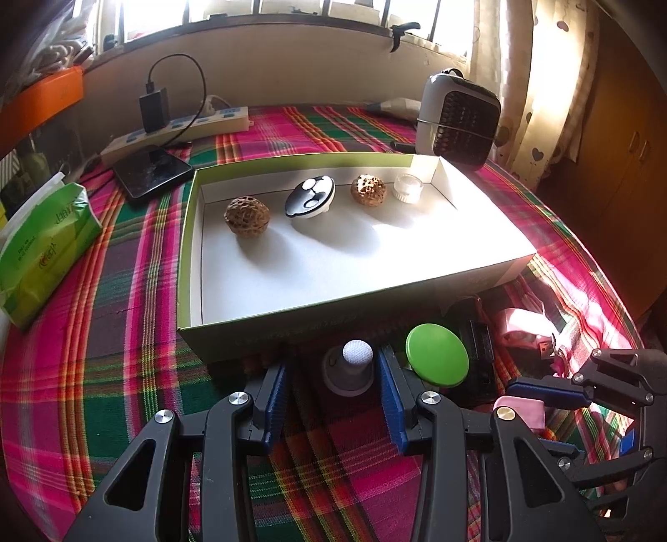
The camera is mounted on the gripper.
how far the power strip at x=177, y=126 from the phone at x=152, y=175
143 mm.
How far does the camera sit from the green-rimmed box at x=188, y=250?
126 mm.
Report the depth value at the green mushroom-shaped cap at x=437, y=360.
101 mm.
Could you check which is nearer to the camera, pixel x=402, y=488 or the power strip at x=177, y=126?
Pixel x=402, y=488.
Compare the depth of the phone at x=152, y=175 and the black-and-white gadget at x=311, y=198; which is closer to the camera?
The black-and-white gadget.
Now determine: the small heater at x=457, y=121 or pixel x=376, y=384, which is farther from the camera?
The small heater at x=457, y=121.
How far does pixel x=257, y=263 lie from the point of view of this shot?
161 mm.
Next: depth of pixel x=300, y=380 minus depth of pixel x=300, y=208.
-60 mm.
